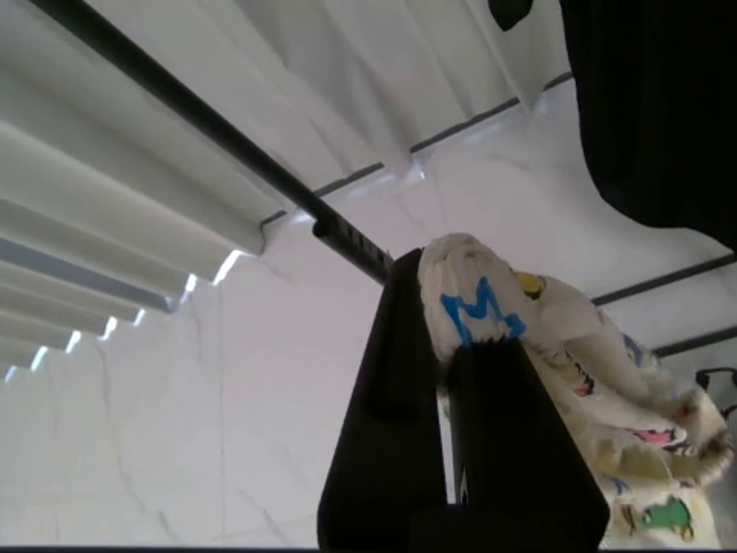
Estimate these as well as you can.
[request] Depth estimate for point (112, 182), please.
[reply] Measured from the camera, point (112, 182) is 50.7 inches away.
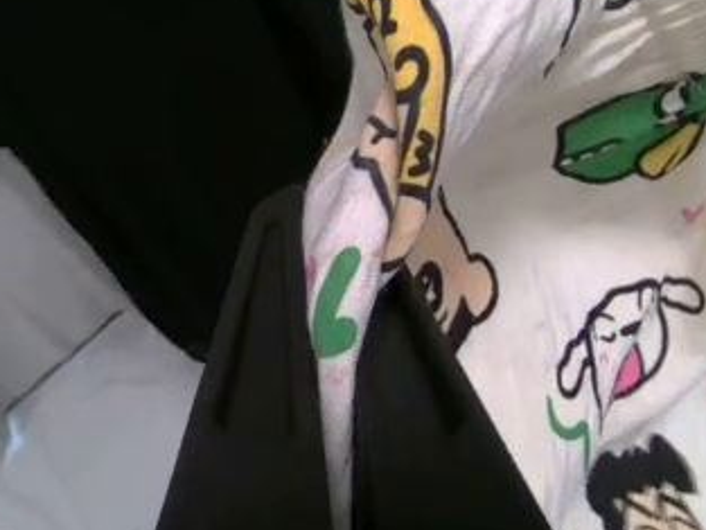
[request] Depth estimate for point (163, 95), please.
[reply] Measured from the camera, point (163, 95) is 22.7 inches away.
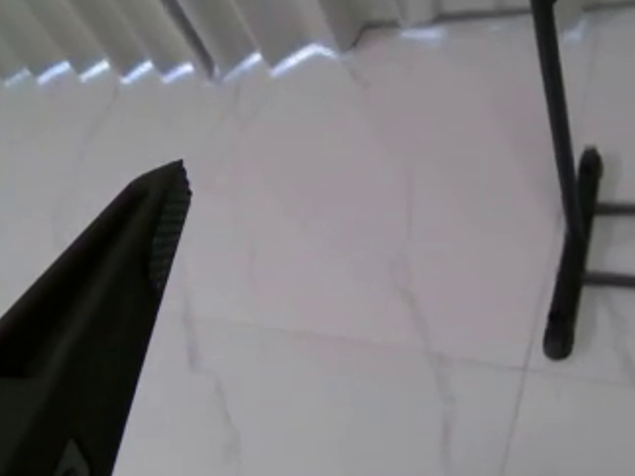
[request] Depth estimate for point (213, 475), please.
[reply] Measured from the camera, point (213, 475) is 39.1 inches away.
